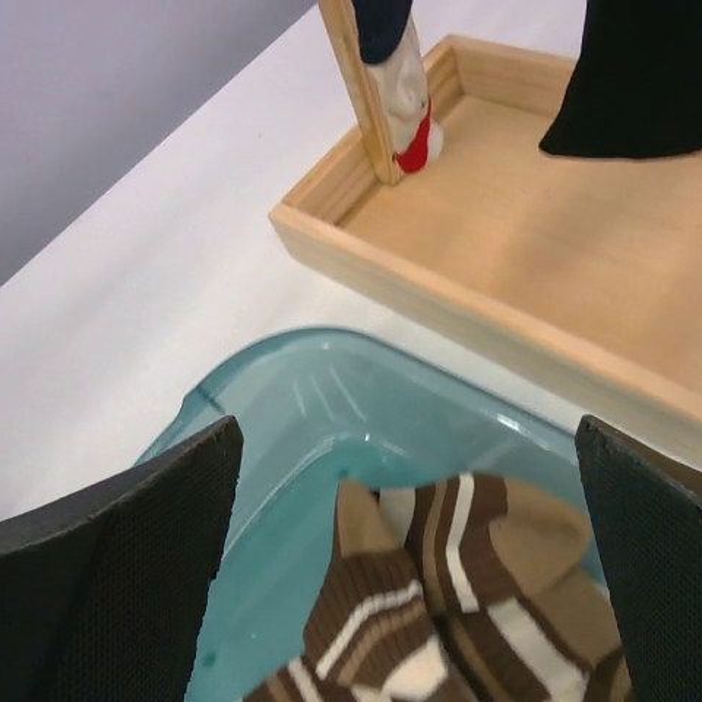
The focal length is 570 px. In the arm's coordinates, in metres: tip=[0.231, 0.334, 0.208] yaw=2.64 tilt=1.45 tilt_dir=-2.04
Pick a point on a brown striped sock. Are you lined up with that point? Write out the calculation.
Brown striped sock: pixel (490, 540)
Spot straight below the gripper: (485, 574)
Gap right in the image ≈ 0.004 m
Gap up in the image ≈ 0.017 m
Image right, in the arm's axes = (cos(yaw), sin(yaw)) = (cos(2.64), sin(2.64)) = (-0.877, 0.481)
Image up, in the arm's axes = (-sin(yaw), cos(yaw)) = (-0.481, -0.877)
Move = gap right · image right + gap up · image up = 0.004 · (-0.877, 0.481) + 0.017 · (-0.481, -0.877) = (-0.012, -0.013) m
Target = tip + move = (0.231, 0.334) + (-0.012, -0.013) = (0.219, 0.321) m
Length of the move = √((-0.012)² + (-0.013)²) = 0.018 m
Lined up (within 0.02 m)? 0.018 < 0.02, so yes
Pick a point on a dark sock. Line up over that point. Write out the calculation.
Dark sock: pixel (648, 91)
Spot straight below the gripper: (485, 574)
Gap right in the image ≈ 0.090 m
Gap up in the image ≈ 0.129 m
Image right, in the arm's axes = (cos(yaw), sin(yaw)) = (cos(2.64), sin(2.64)) = (-0.877, 0.481)
Image up, in the arm's axes = (-sin(yaw), cos(yaw)) = (-0.481, -0.877)
Move = gap right · image right + gap up · image up = 0.090 · (-0.877, 0.481) + 0.129 · (-0.481, -0.877) = (-0.141, -0.070) m
Target = tip + move = (0.231, 0.334) + (-0.141, -0.070) = (0.090, 0.264) m
Length of the move = √((-0.141)² + (-0.070)²) = 0.157 m
Lined up before the move (within 0.02 m)? 0.157 ≥ 0.02, so no
